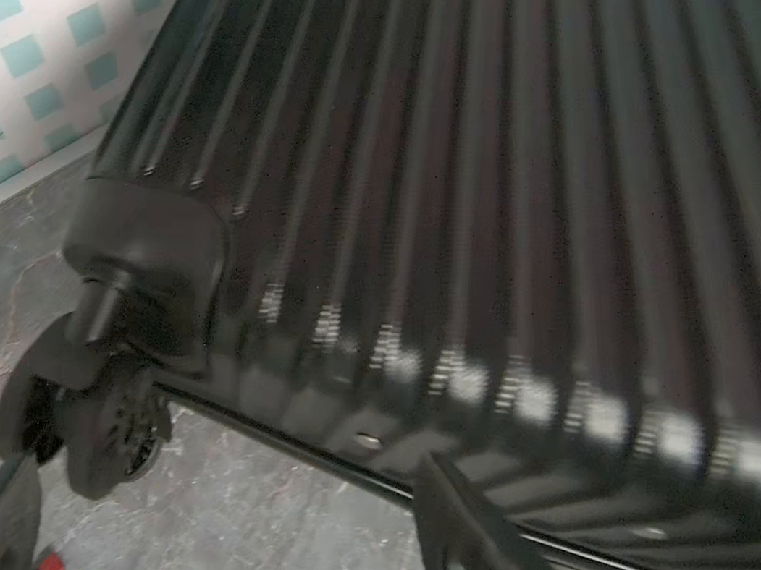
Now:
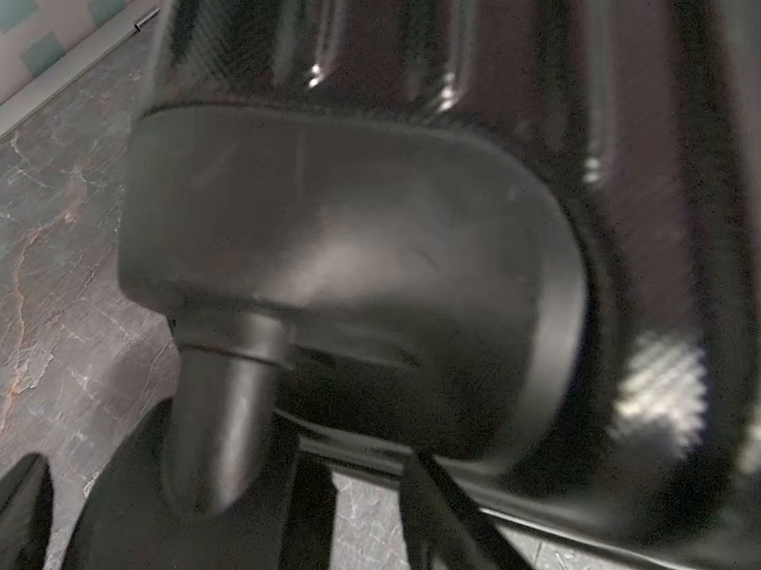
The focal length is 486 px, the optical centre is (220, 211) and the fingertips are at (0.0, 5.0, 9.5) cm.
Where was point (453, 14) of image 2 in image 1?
[200, 154]
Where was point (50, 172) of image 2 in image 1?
[51, 220]
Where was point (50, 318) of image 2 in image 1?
[32, 324]
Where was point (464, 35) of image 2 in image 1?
[202, 163]
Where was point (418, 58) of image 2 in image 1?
[182, 169]
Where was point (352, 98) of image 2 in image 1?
[158, 182]
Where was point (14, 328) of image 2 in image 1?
[4, 328]
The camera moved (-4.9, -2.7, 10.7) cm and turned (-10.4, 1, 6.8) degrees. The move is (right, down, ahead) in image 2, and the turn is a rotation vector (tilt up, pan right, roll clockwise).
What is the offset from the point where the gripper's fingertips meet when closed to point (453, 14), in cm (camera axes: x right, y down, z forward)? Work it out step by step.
Same point in image 1: (200, 154)
Lens distortion: small
Without the rotation = (200, 154) rotated by (10.4, -1, -6.8) degrees = (178, 65)
Disparity in x = 178 − 453 = -275 px
Pixels from centre = 178 − 220 = -42 px
Depth = (focal length × move right − pixels from centre × move ahead) ÷ disparity = (486 × (-4.9) − (-42) × 10.7) ÷ (-275) = (-2381.4 − (-449.4)) ÷ (-275) = -1932 ÷ (-275) = 7.0 cm
Right of the camera = (x − centre x) × depth ÷ focal length = (453 − 220) × 7.0 ÷ 486 = 3.4 cm
Down from the camera = (y − centre y) × depth ÷ focal length = (14 − 211) × 7.0 ÷ 486 = -2.8 cm
Offset = (right, down, depth) − fingertips = (3.4, -2.8, 7.0) − (0.0, 5.0, 9.5) = (3.4, -7.8, -2.5) cm
If I closed now, would that point be between the fingertips? no
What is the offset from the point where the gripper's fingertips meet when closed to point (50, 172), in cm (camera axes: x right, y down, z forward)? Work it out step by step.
Same point in image 1: (51, 220)
Lens distortion: small, but non-square pixels can throw off triangulation
Depth ≈ 31.0 cm
Right of the camera ≈ -10.9 cm
Down from the camera ≈ -2.3 cm
Offset = (right, down, depth) − fingertips = (-10.9, -2.3, 31.0) − (0.0, 5.0, 9.5) = (-10.9, -7.3, 21.5) cm
If I closed now, would that point be between the fingertips? no
